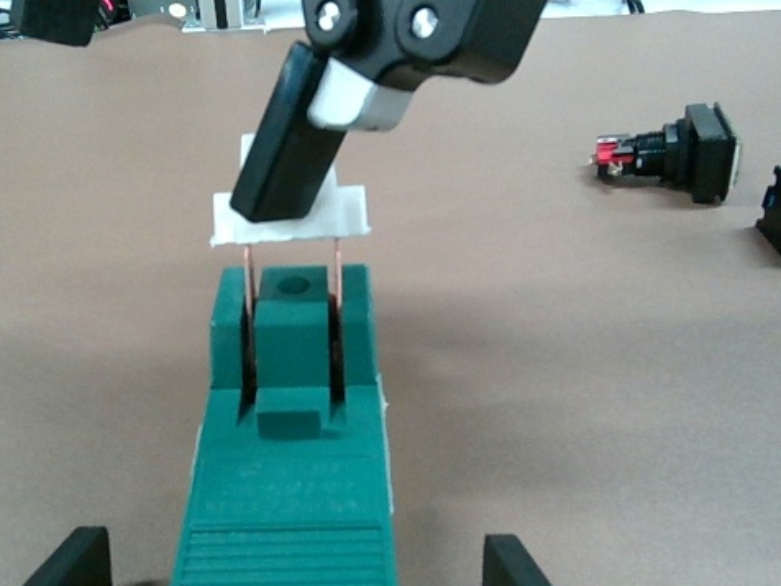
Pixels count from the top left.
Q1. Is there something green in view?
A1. Yes, a green block.

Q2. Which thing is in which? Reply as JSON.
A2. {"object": "copper-coloured prongs", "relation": "in", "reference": "slots of the green block"}

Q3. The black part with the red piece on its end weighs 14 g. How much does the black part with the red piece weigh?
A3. 14 g

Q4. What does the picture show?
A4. A black robotic gripper finger reaches over a white piece with two copper-coloured prongs set in the slots of a green block, on a brown surface with a black push-button-like part to the right.

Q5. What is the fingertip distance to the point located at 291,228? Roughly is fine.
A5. ~9 centimetres.

